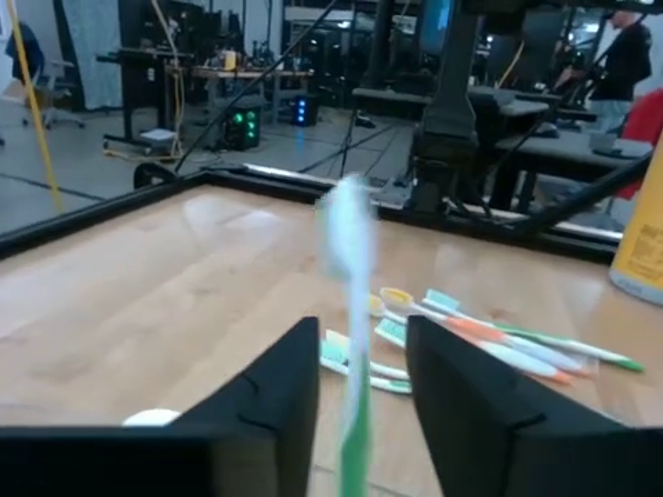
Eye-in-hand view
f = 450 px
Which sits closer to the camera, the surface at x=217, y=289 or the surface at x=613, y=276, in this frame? The surface at x=217, y=289.
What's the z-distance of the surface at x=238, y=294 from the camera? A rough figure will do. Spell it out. Four hundred sixteen millimetres.
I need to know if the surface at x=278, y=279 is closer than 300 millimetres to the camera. No.
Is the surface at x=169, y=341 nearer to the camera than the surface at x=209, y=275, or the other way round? The surface at x=169, y=341.
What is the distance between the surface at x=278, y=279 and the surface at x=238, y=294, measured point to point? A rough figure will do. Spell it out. Fifty millimetres.
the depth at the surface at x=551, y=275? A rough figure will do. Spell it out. Five hundred forty-four millimetres.
